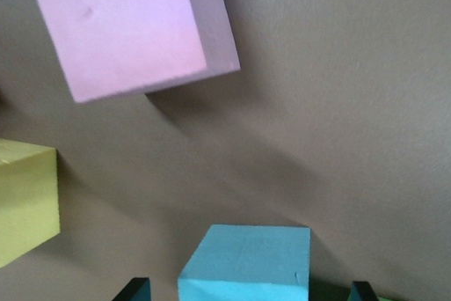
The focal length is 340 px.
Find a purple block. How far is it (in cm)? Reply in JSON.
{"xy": [138, 22], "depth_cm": 12.6}
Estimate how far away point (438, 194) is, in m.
0.192
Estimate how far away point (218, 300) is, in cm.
15.7
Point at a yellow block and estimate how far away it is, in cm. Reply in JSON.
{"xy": [22, 169], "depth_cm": 19.1}
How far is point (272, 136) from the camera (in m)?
0.195
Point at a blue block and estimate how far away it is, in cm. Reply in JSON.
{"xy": [243, 283], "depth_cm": 15.4}
